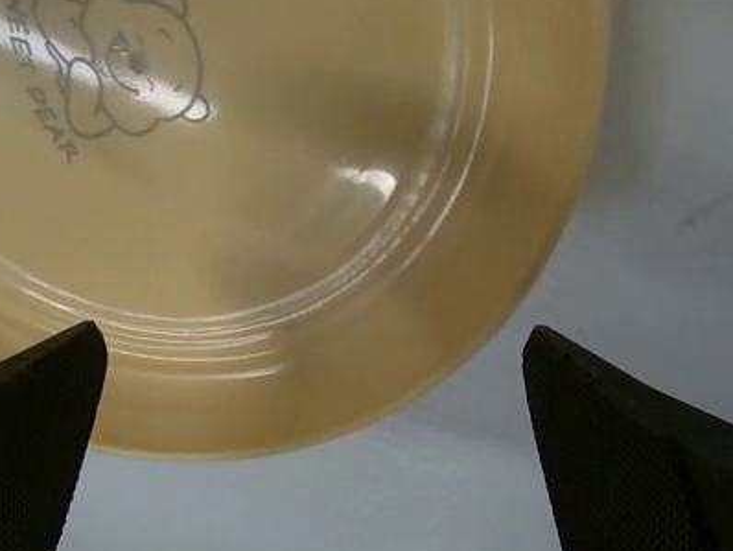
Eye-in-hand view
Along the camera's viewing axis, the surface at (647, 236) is 0.170 m out.
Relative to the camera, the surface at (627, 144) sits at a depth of 0.158 m.
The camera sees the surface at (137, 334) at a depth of 0.198 m.
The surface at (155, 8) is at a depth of 0.150 m.
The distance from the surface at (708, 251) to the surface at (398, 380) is 0.078 m.
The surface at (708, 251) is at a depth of 0.170 m.
